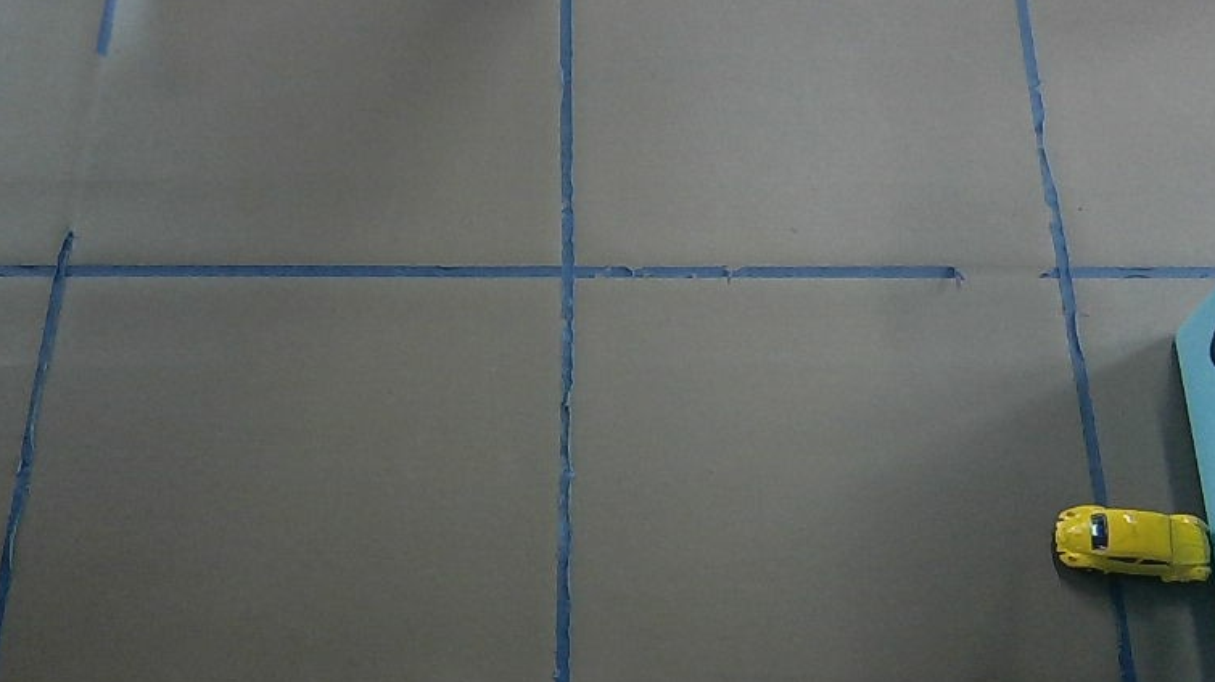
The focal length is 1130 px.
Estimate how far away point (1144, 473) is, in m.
0.84
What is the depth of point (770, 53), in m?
0.98
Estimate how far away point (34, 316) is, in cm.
88.4
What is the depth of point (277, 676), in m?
0.79
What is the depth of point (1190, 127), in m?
0.95
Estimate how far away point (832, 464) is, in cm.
84.5
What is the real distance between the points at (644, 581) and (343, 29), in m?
0.55
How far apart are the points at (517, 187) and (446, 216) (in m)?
0.06
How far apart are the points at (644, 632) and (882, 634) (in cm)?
16.9
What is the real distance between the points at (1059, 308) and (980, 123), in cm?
17.6
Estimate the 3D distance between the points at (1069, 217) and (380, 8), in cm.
61.1
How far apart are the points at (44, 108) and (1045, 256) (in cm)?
83.4
